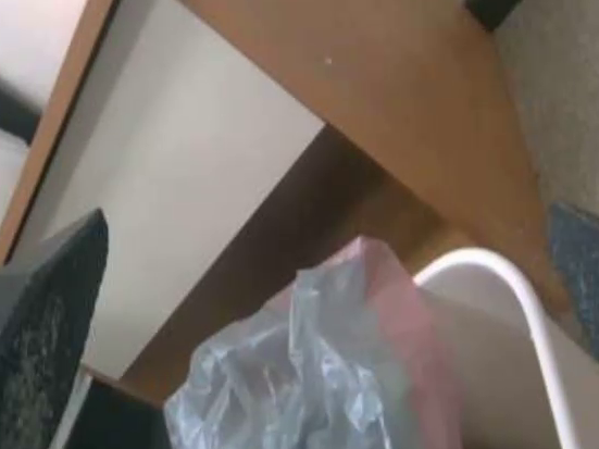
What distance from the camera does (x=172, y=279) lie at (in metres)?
0.483

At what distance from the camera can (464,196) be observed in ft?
1.442

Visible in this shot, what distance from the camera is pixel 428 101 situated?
0.474m

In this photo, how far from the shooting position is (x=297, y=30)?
1.233 ft

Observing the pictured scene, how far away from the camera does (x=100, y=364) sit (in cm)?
57.5

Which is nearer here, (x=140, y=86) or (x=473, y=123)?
(x=140, y=86)

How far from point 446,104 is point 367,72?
0.374 ft

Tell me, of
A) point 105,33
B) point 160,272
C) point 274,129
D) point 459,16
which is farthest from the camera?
point 459,16

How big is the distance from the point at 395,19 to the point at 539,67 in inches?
8.56

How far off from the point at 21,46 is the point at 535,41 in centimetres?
67.9

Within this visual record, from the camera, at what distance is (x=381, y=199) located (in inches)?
25.79

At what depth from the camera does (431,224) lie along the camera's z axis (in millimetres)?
583

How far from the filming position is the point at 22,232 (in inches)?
17.30

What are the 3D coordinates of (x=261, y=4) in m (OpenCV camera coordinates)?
(-0.026, -0.113, 0.358)

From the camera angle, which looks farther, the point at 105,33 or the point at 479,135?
the point at 479,135

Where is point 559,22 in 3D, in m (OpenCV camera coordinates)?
(0.299, -0.175, 0.611)

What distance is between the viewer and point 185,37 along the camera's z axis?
0.335 m

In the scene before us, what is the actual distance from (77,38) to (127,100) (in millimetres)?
57

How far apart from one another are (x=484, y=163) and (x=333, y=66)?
18.9cm

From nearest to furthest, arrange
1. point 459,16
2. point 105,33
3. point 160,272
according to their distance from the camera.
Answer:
1. point 105,33
2. point 160,272
3. point 459,16

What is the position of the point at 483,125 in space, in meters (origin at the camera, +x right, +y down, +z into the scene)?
(0.185, -0.075, 0.537)

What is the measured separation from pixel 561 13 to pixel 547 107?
0.312 ft
